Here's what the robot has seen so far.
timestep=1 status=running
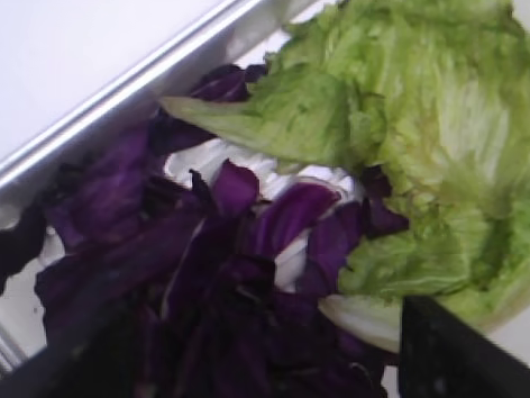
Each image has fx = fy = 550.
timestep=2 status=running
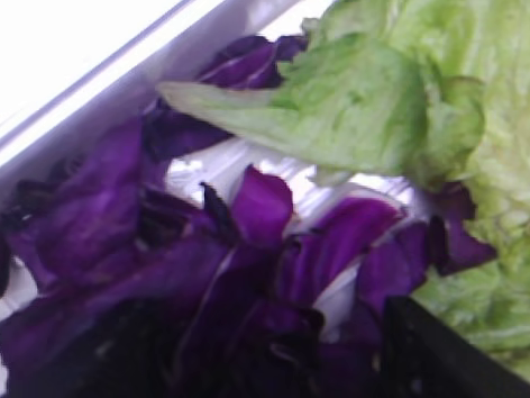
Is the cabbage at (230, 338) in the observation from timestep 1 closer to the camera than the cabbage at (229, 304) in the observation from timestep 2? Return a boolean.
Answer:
false
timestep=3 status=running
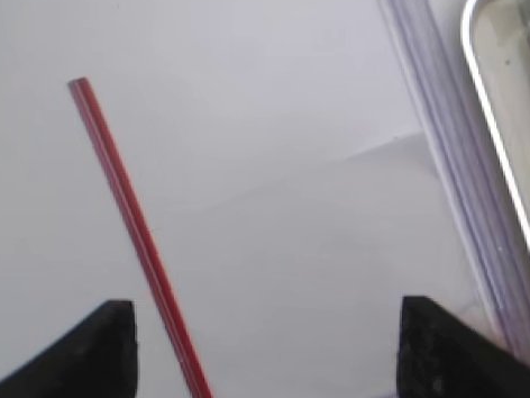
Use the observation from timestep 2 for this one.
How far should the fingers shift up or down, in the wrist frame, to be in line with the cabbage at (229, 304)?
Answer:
up 0.4 cm
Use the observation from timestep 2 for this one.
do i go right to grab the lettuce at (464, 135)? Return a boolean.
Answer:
true
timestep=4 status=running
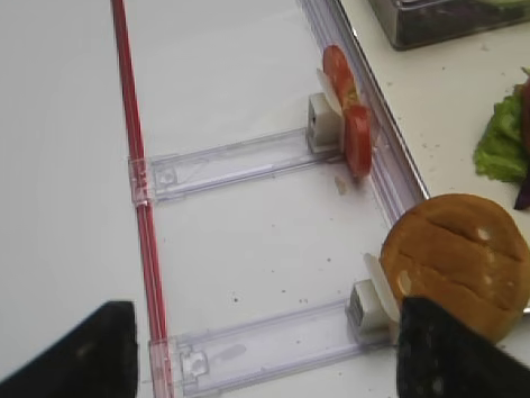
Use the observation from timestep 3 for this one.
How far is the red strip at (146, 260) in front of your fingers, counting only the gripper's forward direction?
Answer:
about 16.6 cm
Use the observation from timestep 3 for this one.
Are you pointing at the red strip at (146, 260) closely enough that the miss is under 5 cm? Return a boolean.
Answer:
false
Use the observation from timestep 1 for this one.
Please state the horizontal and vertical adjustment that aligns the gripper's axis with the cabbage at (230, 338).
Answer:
left 1.1 cm, down 3.0 cm
